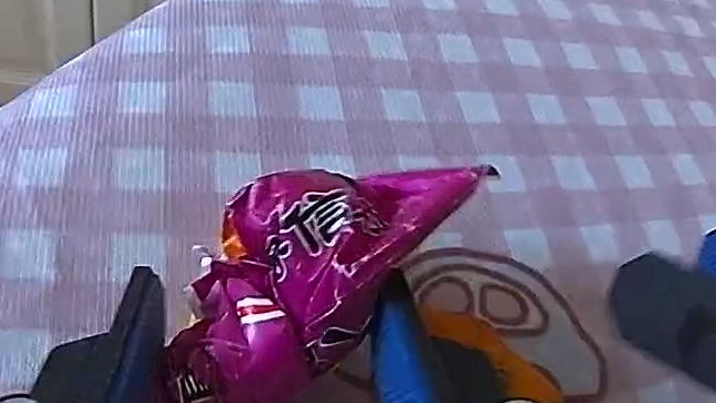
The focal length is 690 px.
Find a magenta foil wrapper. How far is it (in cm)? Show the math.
Position in the image: (311, 243)
Edges: (221, 247), (352, 349)
Apparent size = sqrt((352 - 221)**2 + (349 - 247)**2) = 166 px
Physical size ~ 2.9 cm
Distance = focal length * physical size / apparent size = 690 * 2.9 / 166 = 12.1 cm
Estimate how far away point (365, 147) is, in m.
0.178
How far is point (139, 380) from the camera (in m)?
0.097
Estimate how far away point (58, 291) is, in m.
0.137
